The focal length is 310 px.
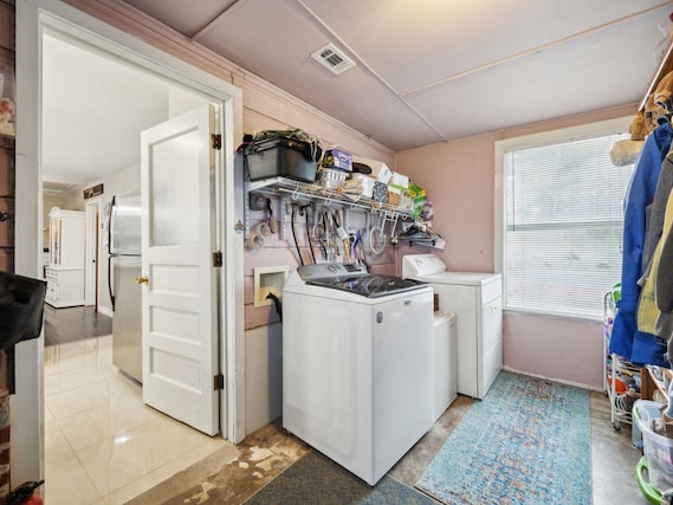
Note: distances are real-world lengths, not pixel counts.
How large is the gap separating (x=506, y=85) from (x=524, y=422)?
2256mm

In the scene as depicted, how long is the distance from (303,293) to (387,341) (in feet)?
1.83

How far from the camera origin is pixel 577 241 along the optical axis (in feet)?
8.61

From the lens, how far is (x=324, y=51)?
169 cm

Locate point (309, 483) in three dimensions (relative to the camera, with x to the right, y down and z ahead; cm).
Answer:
(-14, 116, 156)

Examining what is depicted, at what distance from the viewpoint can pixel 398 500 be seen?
146 centimetres

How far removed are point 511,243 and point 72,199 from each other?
8.37 metres

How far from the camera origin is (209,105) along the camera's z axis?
186cm

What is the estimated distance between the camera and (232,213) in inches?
71.5

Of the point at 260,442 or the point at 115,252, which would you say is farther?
the point at 115,252

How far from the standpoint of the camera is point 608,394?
2.39 metres

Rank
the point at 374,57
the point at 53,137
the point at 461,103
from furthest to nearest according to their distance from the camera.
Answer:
1. the point at 53,137
2. the point at 461,103
3. the point at 374,57

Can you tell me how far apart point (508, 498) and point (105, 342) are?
437 cm

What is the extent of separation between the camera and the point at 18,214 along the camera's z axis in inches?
43.4

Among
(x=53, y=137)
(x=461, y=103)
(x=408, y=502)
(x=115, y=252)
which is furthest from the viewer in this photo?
(x=53, y=137)

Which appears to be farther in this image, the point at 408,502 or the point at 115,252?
the point at 115,252

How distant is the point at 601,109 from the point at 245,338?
3.17m

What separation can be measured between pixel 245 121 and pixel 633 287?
79.9 inches

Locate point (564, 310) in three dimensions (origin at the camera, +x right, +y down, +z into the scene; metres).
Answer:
(1.95, 0.50, 2.68)

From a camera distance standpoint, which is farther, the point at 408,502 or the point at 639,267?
the point at 408,502

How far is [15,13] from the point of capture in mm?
1081

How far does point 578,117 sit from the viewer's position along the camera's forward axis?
256 cm

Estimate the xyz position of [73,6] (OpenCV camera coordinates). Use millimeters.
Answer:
(-1056, -988, 1228)
